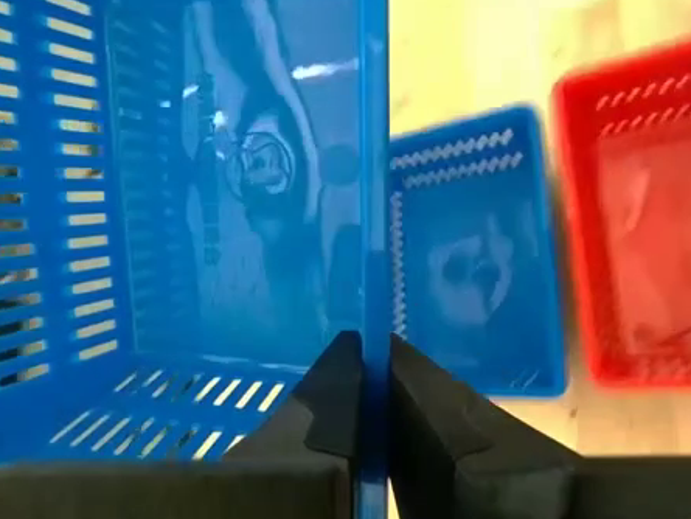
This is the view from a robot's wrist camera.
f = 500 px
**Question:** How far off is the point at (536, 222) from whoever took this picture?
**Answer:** around 30.5 centimeters

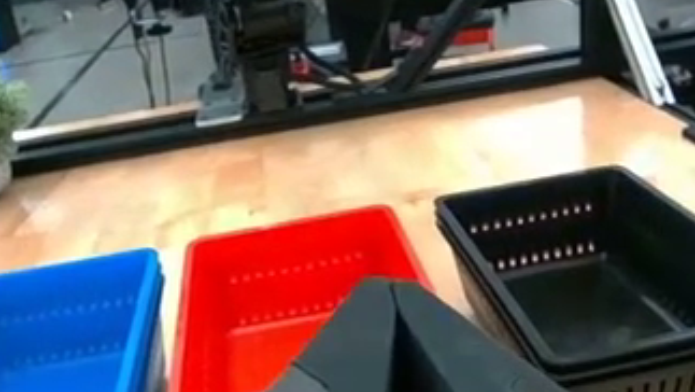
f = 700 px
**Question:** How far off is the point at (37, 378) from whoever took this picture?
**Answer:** around 37.3 centimeters

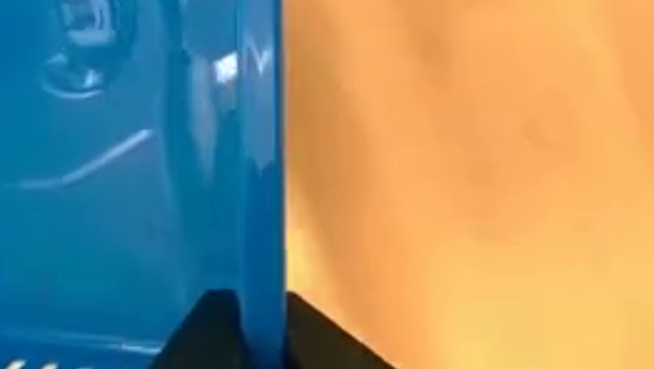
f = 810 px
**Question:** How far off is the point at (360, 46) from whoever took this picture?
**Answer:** around 23.5 centimeters

